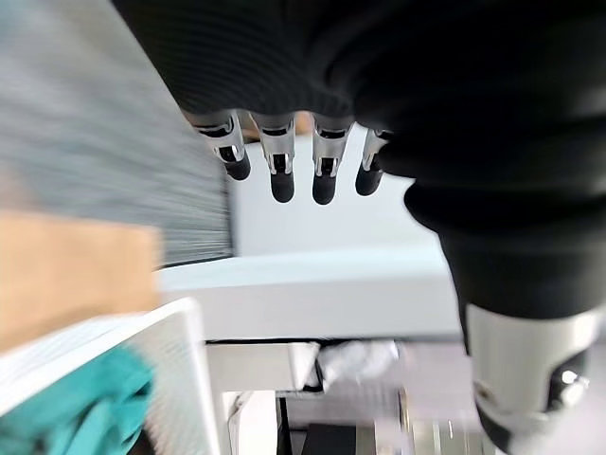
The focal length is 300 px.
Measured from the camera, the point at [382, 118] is 2.4 inches away.
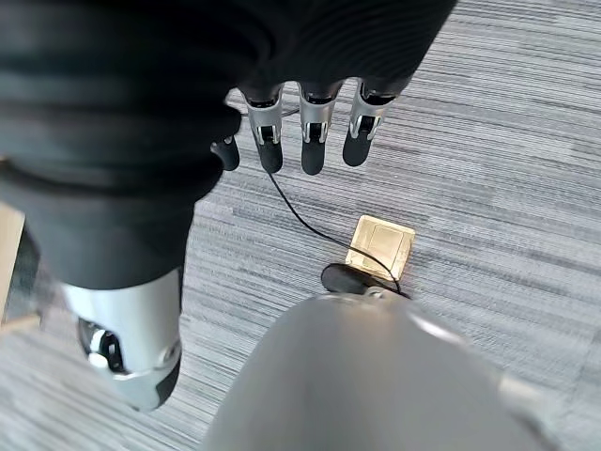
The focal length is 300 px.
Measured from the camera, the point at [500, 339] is 20.9 inches away.
